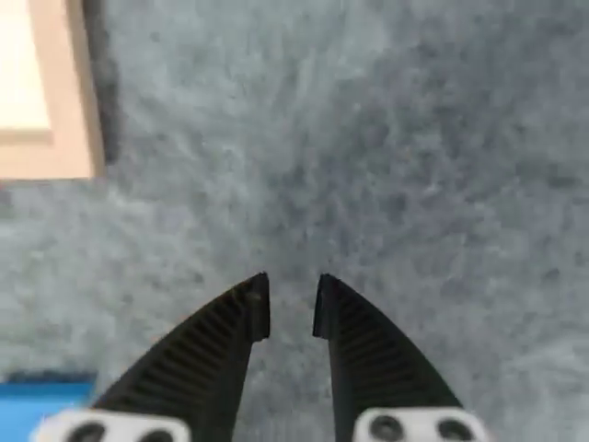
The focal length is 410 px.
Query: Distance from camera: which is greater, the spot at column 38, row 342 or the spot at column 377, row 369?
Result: The more distant is the spot at column 38, row 342.
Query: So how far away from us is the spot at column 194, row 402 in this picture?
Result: Roughly 0.08 meters.
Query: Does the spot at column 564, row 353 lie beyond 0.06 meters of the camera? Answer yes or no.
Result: yes
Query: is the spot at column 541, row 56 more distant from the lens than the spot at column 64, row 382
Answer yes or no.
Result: no
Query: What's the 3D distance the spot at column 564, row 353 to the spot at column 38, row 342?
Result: Somewhere around 0.18 meters.
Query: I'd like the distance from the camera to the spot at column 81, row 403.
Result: Its depth is about 0.13 meters.
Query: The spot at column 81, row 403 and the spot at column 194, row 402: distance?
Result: 0.08 meters
